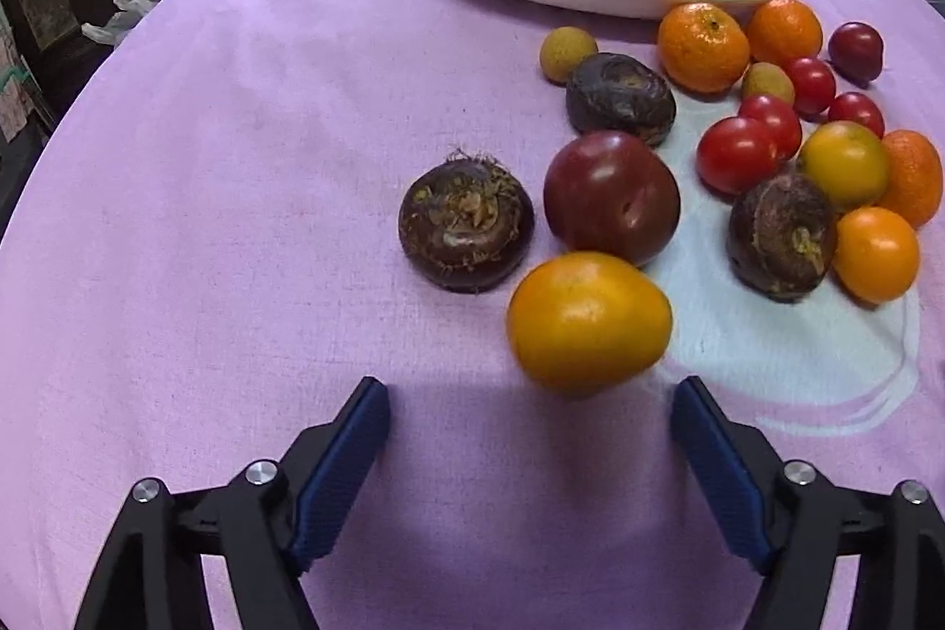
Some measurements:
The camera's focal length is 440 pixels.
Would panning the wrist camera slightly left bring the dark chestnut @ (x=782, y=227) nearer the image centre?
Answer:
no
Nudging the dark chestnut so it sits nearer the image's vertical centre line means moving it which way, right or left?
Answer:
left
